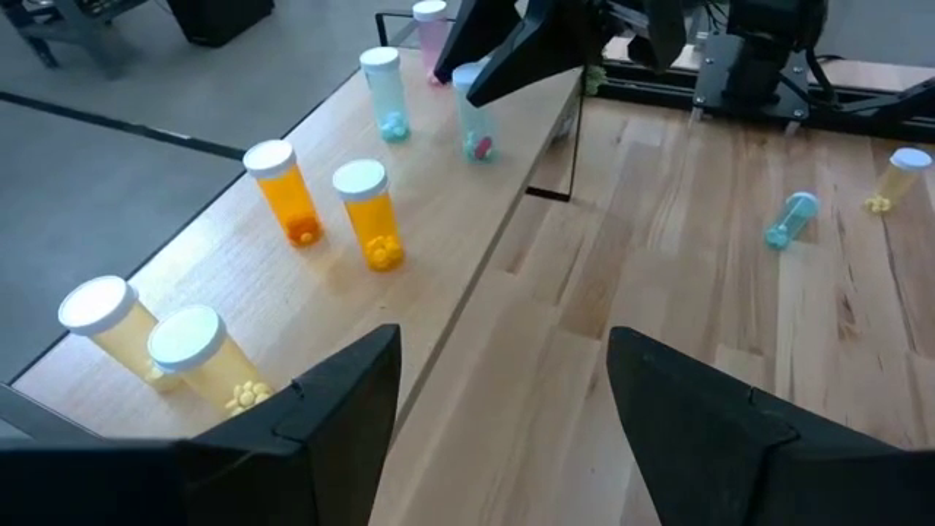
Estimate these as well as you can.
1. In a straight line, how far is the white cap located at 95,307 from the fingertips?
18.1 centimeters
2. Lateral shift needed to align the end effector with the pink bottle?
Left: 4.1 centimeters
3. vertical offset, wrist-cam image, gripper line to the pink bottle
Up: 10.4 centimeters
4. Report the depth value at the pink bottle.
37.5 centimeters
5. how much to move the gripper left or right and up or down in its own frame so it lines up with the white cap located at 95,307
Left: 16.3 centimeters / down: 2.5 centimeters
